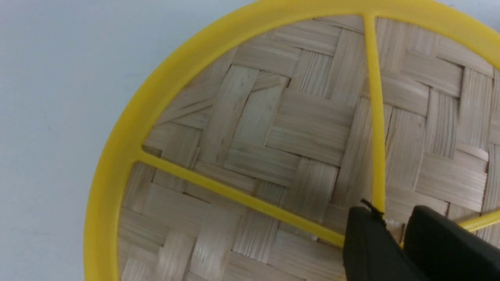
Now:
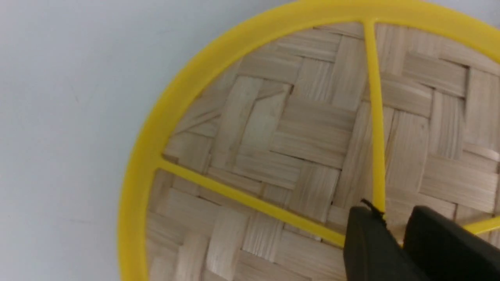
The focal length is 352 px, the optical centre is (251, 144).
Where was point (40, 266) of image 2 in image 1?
[17, 267]
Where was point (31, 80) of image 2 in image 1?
[15, 110]
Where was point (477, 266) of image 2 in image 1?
on the gripper
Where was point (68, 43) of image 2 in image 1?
[50, 80]
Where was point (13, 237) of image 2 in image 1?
out of view
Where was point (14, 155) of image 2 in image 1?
out of view
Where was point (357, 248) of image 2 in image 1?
on the gripper
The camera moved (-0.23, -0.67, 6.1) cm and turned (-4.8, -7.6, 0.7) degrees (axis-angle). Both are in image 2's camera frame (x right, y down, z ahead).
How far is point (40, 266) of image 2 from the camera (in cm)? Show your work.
Same point in image 1: (17, 267)
Lens distortion: small
Corrected for the turn = (17, 267) rotated by (4.8, 7.6, -0.7) degrees = (85, 230)
Disparity in x = 85 - 40 = 45 px
Pixels from centre = 85 - 251 = -166 px
Depth = (focal length * move right - pixels from centre * move ahead) / disparity = (352 * (-0.23) - (-166) * 6.1) / 45 = (-80.96 - (-1012.6)) / 45 = 931.64 / 45 = 20.7 cm
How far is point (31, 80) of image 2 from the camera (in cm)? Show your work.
Same point in image 1: (15, 110)
Lens distortion: small
Corrected for the turn = (15, 110) rotated by (4.8, 7.6, -0.7) degrees = (75, 86)
Disparity in x = 75 - 31 = 44 px
Pixels from centre = 75 - 251 = -176 px
Depth = (focal length * move right - pixels from centre * move ahead) / disparity = (352 * (-0.23) - (-176) * 6.1) / 44 = (-80.96 - (-1073.6)) / 44 = 992.64 / 44 = 22.6 cm
